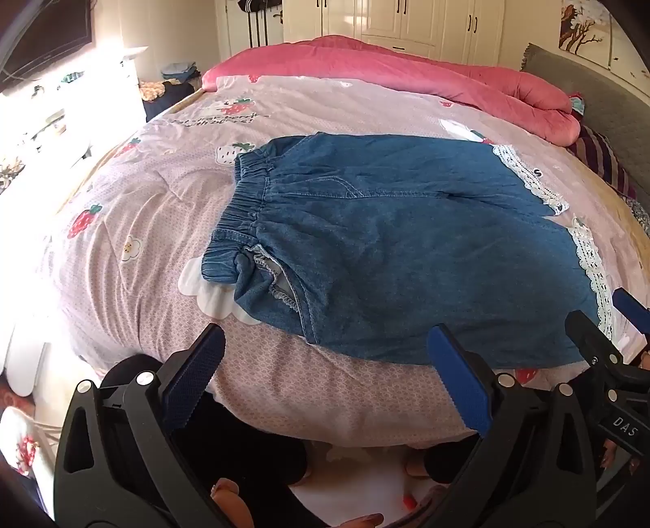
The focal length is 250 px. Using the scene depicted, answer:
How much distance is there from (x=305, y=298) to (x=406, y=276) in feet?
0.28

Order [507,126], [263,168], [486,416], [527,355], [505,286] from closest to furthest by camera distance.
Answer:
[486,416] < [527,355] < [505,286] < [263,168] < [507,126]

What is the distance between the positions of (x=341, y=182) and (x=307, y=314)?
0.555 ft

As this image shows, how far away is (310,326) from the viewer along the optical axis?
0.17 m

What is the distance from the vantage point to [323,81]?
23.55 inches

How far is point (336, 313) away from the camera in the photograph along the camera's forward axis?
0.550 feet

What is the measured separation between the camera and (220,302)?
0.643 feet

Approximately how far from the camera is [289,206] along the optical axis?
9.70 inches

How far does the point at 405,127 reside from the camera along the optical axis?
42.8 cm

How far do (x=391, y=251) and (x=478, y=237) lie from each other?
10.8 centimetres

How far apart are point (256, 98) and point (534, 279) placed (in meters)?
0.70

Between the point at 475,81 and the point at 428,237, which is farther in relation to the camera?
the point at 475,81

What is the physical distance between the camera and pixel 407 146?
36.1 centimetres

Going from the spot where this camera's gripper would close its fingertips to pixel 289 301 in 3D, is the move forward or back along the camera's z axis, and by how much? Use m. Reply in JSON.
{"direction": "forward", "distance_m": 0.051}

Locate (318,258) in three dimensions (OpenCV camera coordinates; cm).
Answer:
(-0.4, -0.1, 19.1)

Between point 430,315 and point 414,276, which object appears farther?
point 414,276

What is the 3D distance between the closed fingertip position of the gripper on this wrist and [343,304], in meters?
0.04

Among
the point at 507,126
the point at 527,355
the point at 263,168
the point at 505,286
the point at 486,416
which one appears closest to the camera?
the point at 486,416

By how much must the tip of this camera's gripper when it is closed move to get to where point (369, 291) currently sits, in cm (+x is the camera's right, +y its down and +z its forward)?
(3.4, -1.1, 5.8)

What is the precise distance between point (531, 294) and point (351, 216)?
205mm

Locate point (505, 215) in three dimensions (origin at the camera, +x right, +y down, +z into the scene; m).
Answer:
(0.231, -0.056, 0.255)

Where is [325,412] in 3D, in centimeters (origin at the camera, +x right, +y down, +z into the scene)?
(0.0, 12.0, 17.1)

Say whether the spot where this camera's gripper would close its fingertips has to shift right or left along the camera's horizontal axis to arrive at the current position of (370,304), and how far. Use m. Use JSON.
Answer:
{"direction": "right", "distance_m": 0.034}

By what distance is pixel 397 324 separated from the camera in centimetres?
17.4

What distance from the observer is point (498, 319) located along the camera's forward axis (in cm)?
17.2

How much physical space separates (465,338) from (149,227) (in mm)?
337

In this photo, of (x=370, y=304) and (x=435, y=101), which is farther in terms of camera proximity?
(x=435, y=101)
